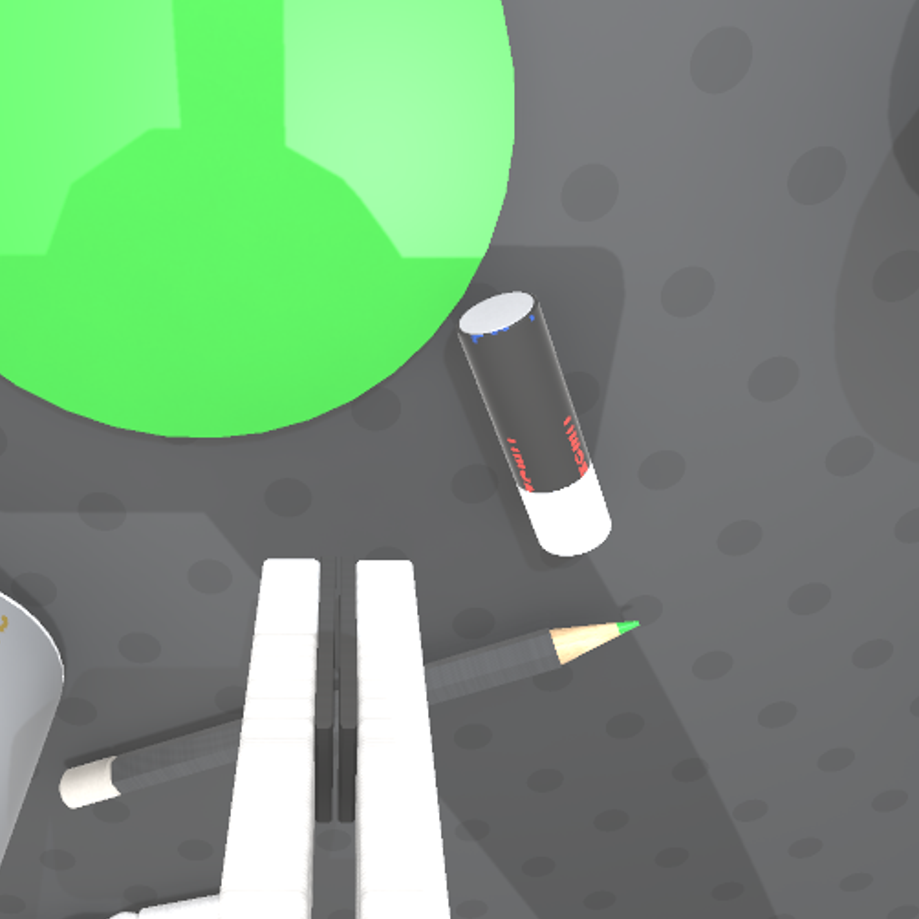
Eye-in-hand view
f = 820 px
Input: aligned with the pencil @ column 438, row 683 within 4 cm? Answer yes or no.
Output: No
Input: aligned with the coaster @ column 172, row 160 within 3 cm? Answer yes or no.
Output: No
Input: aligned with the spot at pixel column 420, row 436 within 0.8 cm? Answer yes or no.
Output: No
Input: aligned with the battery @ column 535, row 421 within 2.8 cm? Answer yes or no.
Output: No
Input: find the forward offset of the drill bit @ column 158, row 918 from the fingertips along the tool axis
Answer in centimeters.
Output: It's 2.3 cm.
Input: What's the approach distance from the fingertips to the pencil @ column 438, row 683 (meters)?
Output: 0.024 m forward.
